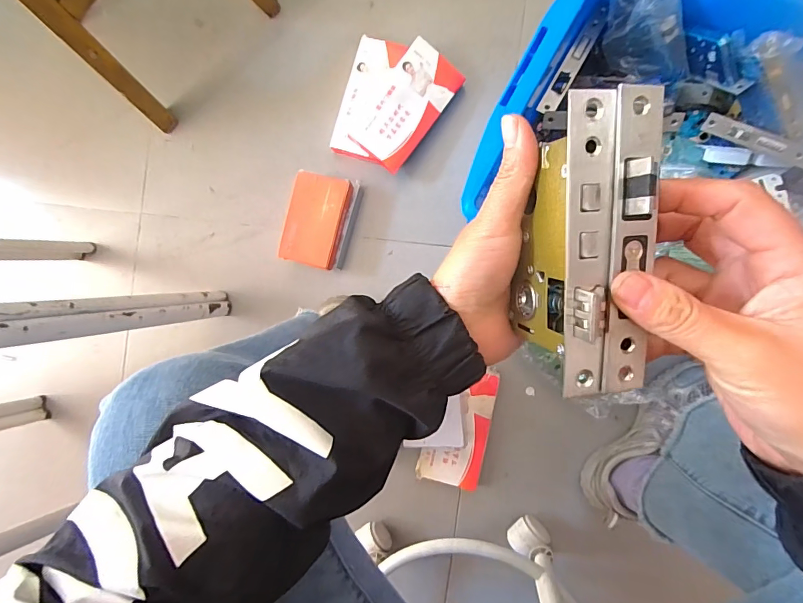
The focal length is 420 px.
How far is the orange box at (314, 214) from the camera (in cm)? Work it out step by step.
Edge pixels: (330, 175), (308, 266)
Real size ≈ 14.3 cm
Size in pixels = √((330 - 308)² + (266 - 175)²) = 94 px
Distance from the camera = focal length · real size / size in pixels = 420 · 14.3 / 94 = 63.9 cm
